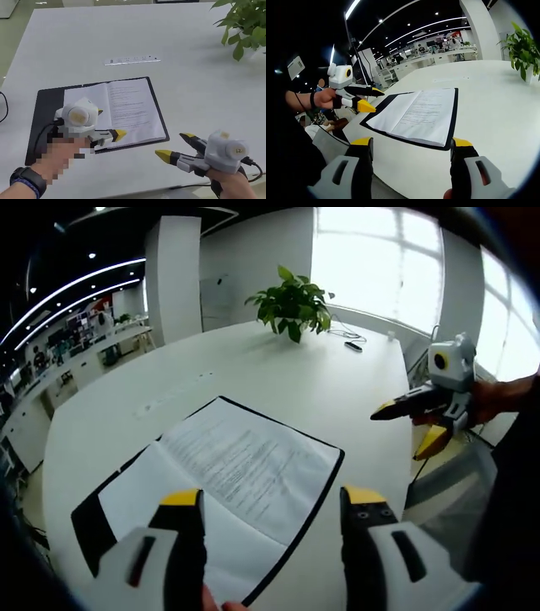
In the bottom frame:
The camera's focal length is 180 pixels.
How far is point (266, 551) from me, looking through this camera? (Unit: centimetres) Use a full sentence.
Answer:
Point (266, 551) has a depth from the camera of 16.5 centimetres.
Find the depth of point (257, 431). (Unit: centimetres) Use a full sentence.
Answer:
From the viewpoint of this photo, point (257, 431) is 33.5 centimetres away.
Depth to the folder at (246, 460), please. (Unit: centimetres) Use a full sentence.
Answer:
The folder at (246, 460) is at a depth of 27.9 centimetres.
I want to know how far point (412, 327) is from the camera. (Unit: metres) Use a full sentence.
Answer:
Looking through the camera, point (412, 327) is about 1.539 metres away.
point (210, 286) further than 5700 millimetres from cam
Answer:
No.
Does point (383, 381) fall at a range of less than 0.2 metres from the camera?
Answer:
No.
